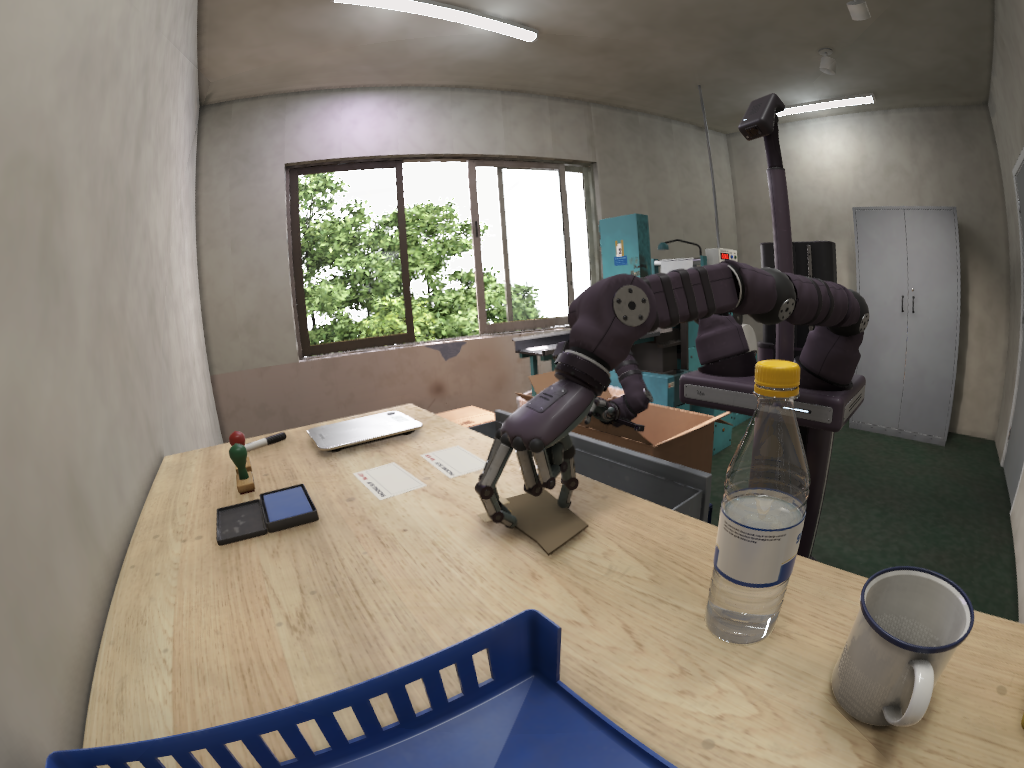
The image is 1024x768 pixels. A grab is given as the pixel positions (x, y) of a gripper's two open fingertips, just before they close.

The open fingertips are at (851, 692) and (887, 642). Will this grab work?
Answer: Yes

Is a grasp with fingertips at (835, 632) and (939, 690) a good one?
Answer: Yes

